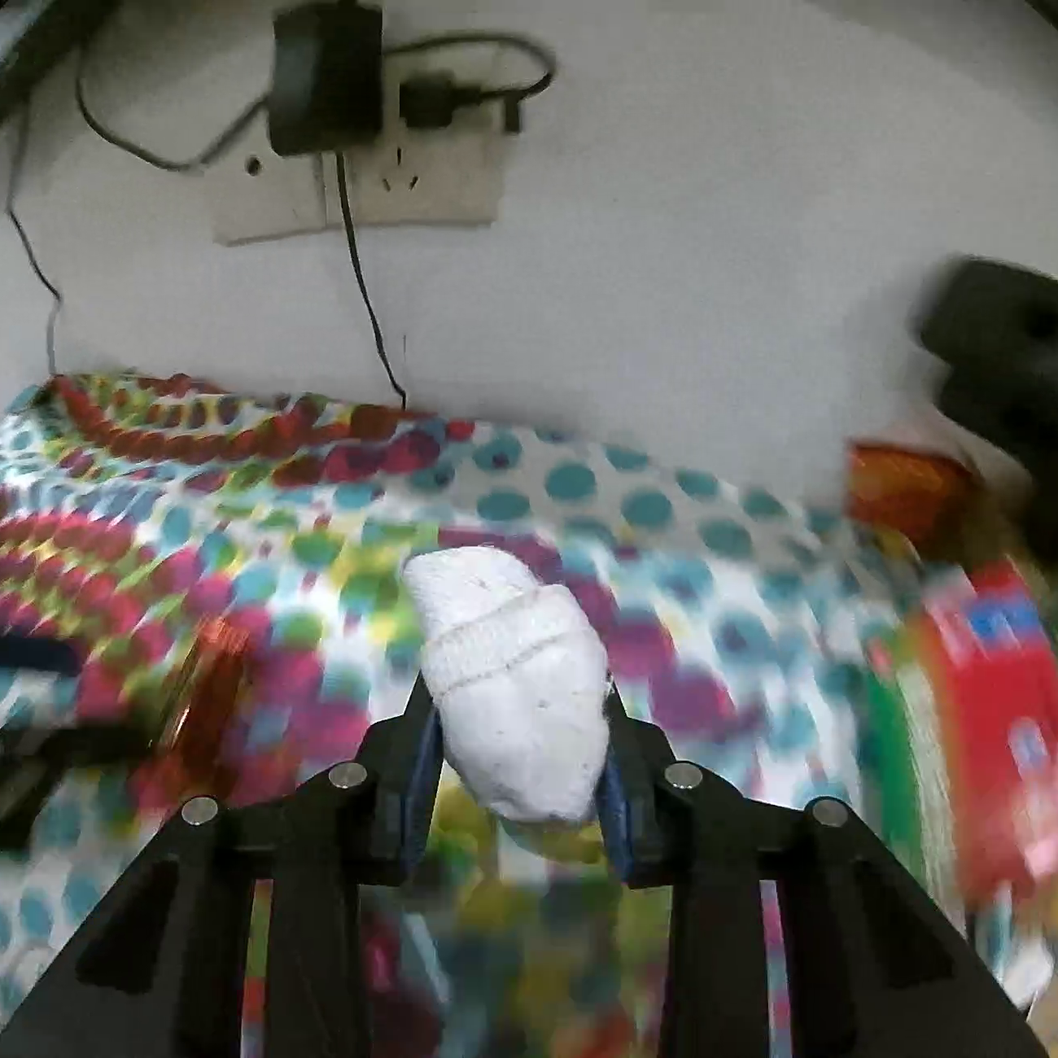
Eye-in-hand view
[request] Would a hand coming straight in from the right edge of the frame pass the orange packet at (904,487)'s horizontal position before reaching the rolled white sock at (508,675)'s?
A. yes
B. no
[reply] A
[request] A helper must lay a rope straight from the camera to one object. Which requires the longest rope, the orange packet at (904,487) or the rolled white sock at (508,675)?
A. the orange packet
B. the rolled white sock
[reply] A
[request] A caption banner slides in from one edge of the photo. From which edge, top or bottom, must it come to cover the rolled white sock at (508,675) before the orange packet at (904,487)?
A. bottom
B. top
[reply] A
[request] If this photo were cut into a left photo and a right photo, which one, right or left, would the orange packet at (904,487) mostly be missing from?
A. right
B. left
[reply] B
